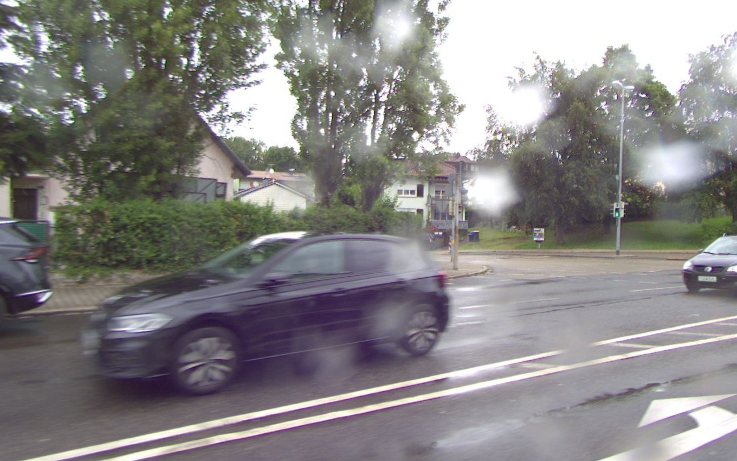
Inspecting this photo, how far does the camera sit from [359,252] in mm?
6365

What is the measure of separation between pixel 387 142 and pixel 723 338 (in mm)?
11102

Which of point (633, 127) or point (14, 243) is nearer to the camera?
point (14, 243)

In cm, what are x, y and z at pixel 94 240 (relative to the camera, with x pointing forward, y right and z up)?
(1165, -575, -20)

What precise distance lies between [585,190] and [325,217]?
33955 mm

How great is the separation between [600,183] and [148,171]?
40.2 meters

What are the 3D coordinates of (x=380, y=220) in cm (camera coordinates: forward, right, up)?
(1829, 45, 33)

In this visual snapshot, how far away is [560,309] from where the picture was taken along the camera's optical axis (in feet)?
30.9

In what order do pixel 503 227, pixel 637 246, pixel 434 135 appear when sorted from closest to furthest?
1. pixel 434 135
2. pixel 637 246
3. pixel 503 227

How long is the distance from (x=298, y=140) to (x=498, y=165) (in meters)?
30.7

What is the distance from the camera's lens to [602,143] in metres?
46.0

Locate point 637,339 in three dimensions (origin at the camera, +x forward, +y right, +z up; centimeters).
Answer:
(704, 366, -142)

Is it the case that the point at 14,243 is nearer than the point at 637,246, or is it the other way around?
the point at 14,243

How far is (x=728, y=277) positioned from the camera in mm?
12560

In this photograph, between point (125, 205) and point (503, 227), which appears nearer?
point (125, 205)

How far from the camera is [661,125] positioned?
4721 centimetres

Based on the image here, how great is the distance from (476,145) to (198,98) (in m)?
39.1

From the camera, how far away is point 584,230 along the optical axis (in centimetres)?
5326

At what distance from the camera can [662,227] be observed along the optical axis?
5184 centimetres

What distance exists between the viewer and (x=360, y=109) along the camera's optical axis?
59.5 feet

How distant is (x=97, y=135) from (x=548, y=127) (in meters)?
37.1

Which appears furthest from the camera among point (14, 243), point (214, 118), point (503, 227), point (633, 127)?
point (503, 227)

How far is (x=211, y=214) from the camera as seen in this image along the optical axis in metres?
13.0
